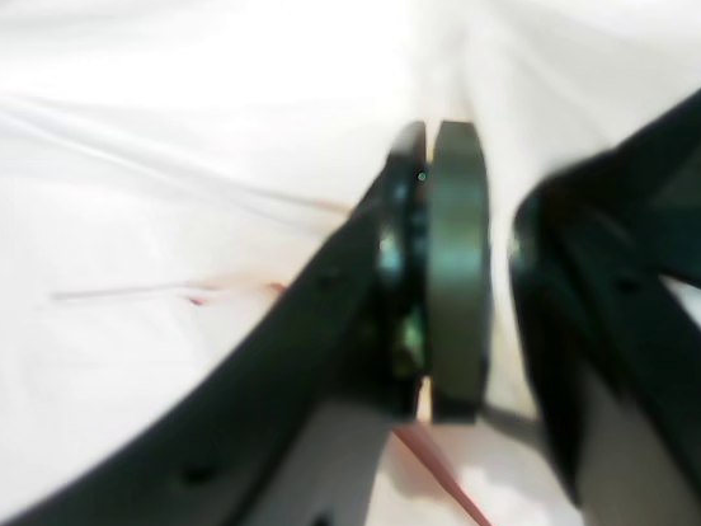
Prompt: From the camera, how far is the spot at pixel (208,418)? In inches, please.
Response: That's 2.7 inches.

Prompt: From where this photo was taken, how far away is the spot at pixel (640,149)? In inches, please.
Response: I'd say 6.5 inches.

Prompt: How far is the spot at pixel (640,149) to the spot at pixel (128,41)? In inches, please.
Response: Estimated: 6.4 inches.

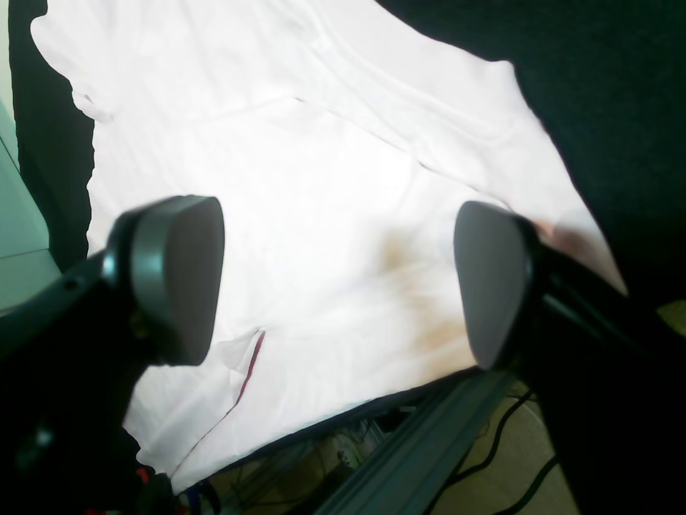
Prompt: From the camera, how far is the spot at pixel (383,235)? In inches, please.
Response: That's 8.1 inches.

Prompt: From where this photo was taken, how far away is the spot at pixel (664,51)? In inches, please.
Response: I'd say 4.8 inches.

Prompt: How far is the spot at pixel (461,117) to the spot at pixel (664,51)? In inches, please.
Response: Estimated: 2.6 inches.

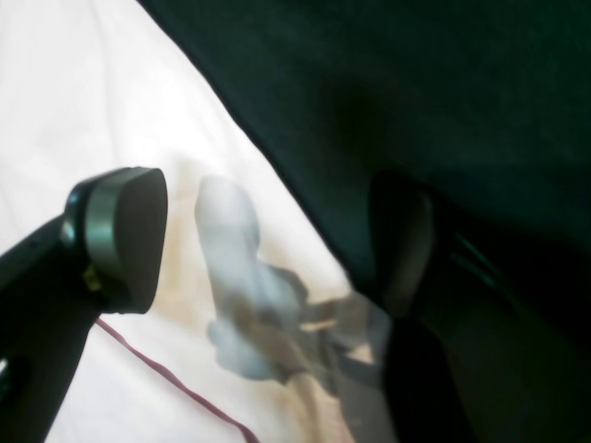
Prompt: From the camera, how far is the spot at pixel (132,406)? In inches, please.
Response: That's 6.9 inches.

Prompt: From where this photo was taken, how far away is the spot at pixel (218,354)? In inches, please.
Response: I'd say 5.9 inches.

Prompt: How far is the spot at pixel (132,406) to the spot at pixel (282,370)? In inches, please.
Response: Estimated: 3.8 inches.

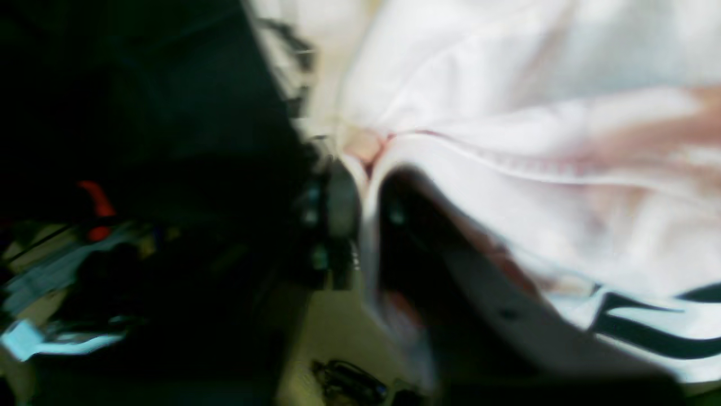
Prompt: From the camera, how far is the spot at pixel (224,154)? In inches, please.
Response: That's 10.1 inches.

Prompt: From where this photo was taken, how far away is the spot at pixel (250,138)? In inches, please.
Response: I'd say 9.2 inches.

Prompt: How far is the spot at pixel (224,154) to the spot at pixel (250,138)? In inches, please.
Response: Estimated: 1.5 inches.

